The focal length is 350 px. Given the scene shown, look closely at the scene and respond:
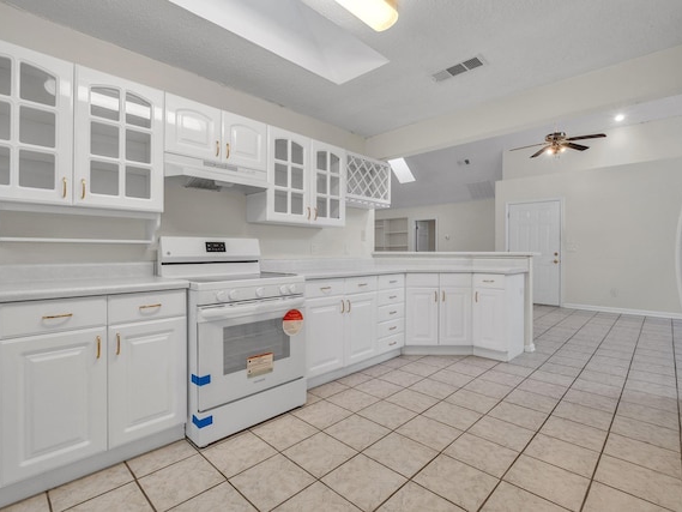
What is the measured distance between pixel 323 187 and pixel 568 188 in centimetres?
530

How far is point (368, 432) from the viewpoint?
81.5 inches

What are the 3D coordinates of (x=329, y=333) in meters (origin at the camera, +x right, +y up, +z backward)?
(-0.09, -0.62, -2.78)

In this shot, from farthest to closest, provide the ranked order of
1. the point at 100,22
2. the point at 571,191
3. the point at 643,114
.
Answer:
the point at 571,191
the point at 643,114
the point at 100,22

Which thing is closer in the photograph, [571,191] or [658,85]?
[658,85]

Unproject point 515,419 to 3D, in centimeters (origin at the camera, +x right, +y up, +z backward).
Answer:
(111, -104, -223)

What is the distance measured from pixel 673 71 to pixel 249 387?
3.67 m

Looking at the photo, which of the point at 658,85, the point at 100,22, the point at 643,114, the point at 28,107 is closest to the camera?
the point at 28,107

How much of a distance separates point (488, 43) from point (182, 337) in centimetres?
280

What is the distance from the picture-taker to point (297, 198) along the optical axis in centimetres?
310

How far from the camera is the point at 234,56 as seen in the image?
259 cm

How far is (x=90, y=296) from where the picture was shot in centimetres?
166

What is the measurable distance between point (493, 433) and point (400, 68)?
2.68 meters

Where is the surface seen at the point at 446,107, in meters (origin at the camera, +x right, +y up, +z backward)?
(1.06, 1.50, -3.52)

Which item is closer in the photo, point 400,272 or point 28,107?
point 28,107

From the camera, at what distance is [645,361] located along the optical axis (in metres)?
3.41

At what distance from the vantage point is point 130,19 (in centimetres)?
218

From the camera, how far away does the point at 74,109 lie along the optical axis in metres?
1.92

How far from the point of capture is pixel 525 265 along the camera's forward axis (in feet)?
12.2

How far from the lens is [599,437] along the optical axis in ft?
6.65

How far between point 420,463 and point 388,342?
5.16 ft

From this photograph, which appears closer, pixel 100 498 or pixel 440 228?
pixel 100 498

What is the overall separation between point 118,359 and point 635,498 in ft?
8.04
